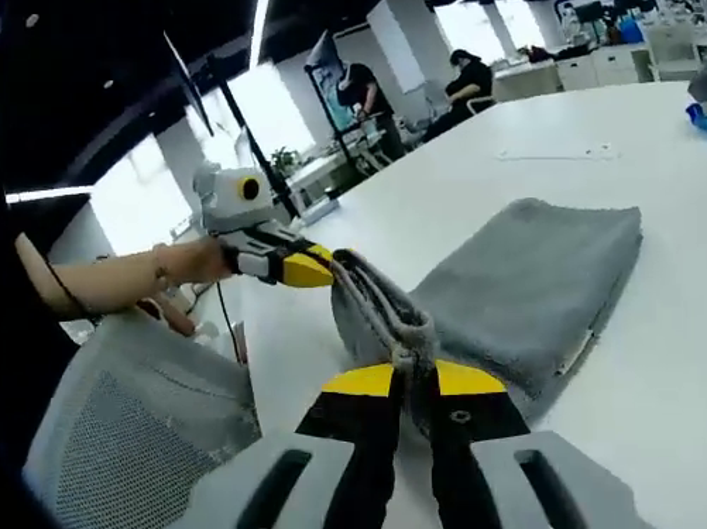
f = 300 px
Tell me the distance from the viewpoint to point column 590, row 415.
Approx. 119 mm
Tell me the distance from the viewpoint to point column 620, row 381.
Approx. 118 mm
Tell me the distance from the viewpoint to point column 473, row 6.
Approx. 3912 mm
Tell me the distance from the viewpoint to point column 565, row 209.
Approx. 252 mm
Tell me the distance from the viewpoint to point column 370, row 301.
Approx. 164 mm
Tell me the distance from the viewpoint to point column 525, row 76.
Approx. 2204 mm
